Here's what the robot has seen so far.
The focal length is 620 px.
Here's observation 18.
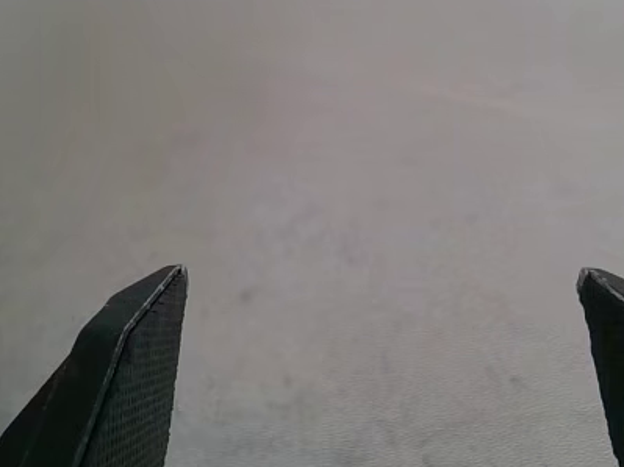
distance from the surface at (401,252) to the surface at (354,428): 66 mm
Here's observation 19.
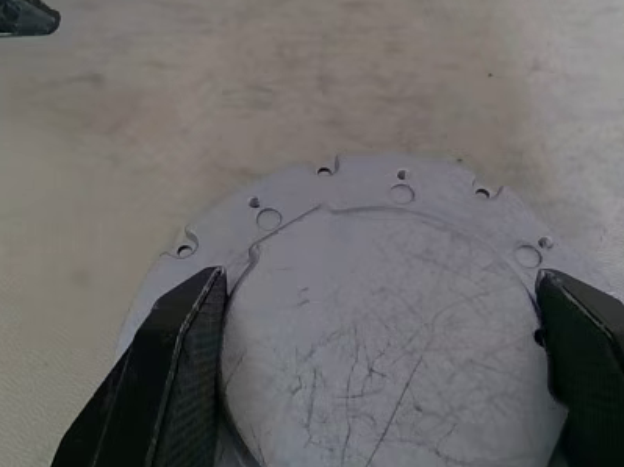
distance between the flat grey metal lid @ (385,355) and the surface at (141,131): 105 mm
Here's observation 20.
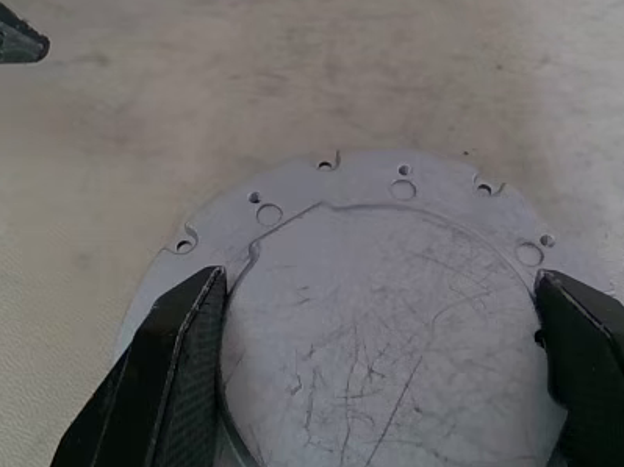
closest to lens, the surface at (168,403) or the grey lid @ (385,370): the surface at (168,403)
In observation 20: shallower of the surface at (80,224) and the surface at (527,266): the surface at (527,266)
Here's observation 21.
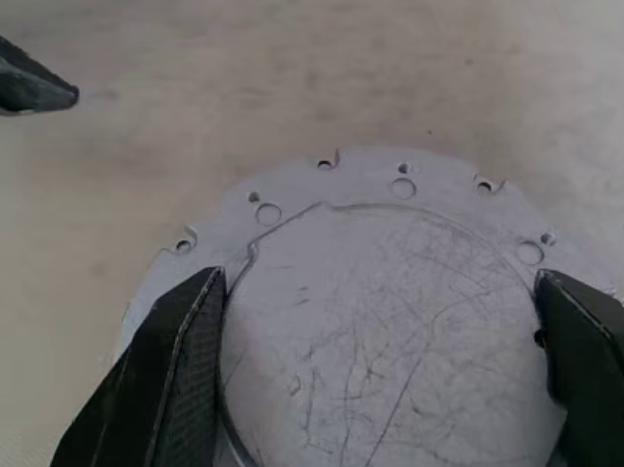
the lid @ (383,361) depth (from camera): 96 mm
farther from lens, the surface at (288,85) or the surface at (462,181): the surface at (288,85)
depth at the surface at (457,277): 103 mm
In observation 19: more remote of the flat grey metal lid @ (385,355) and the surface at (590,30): the surface at (590,30)
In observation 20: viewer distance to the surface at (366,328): 99 mm
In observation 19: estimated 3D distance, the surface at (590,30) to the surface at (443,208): 118 mm
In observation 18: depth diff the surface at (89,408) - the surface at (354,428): -110 mm
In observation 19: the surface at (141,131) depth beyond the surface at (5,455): 54 mm
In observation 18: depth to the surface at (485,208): 228 mm
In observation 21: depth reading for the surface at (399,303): 101 mm
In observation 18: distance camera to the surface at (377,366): 194 mm
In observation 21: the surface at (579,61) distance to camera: 198 mm
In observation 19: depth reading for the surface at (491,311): 101 mm
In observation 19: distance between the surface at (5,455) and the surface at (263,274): 59 mm
